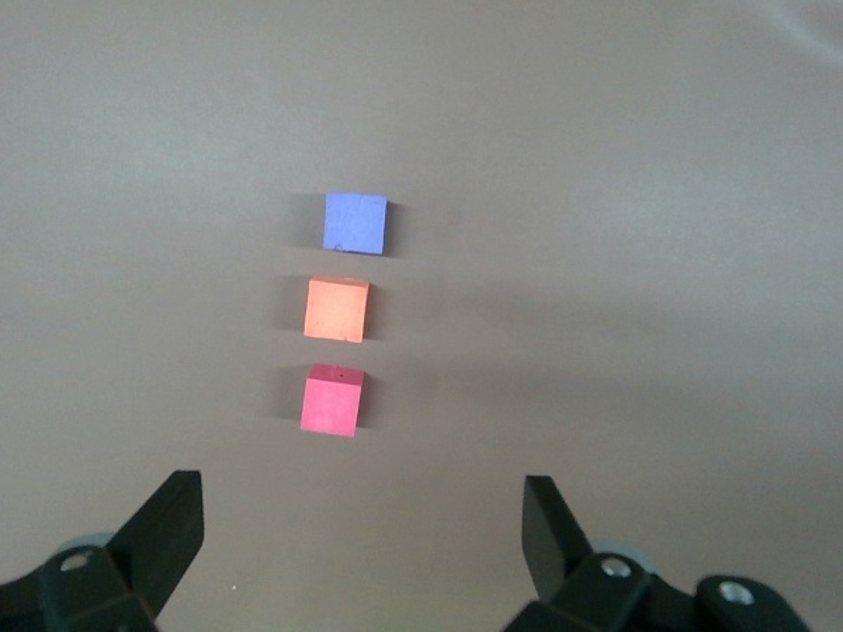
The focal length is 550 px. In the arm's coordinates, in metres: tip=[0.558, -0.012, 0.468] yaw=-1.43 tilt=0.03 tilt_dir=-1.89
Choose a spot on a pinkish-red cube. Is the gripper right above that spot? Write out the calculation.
Pinkish-red cube: at (332, 393)
Where the gripper would land: (378, 313)
Offset right in the image ≈ -0.052 m
Offset up in the image ≈ -0.080 m
Image right, in the arm's axes = (cos(yaw), sin(yaw)) = (cos(-1.43), sin(-1.43)) = (0.140, -0.990)
Image up, in the arm's axes = (-sin(yaw), cos(yaw)) = (0.990, 0.140)
Move = offset right × image right + offset up × image up = -0.052 × (0.140, -0.990) + (-0.080) × (0.990, 0.140) = (-0.086, 0.040) m
Goal = tip + move = (0.558, -0.012) + (-0.086, 0.040) = (0.472, 0.028) m
Length of the move = √((-0.086)² + 0.040²) = 0.095 m
Lined up (within 0.02 m)? 0.095 ≥ 0.02, so no
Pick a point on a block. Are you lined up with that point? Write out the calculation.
Block: at (354, 216)
Where the gripper would land: (378, 313)
Offset right in the image ≈ -0.021 m
Offset up in the image ≈ 0.108 m
Image right, in the arm's axes = (cos(yaw), sin(yaw)) = (cos(-1.43), sin(-1.43)) = (0.140, -0.990)
Image up, in the arm's axes = (-sin(yaw), cos(yaw)) = (0.990, 0.140)
Move = offset right × image right + offset up × image up = -0.021 × (0.140, -0.990) + 0.108 × (0.990, 0.140) = (0.104, 0.036) m
Goal = tip + move = (0.558, -0.012) + (0.104, 0.036) = (0.662, 0.024) m
Length of the move = √(0.104² + 0.036²) = 0.110 m
Lined up (within 0.02 m)? 0.110 ≥ 0.02, so no
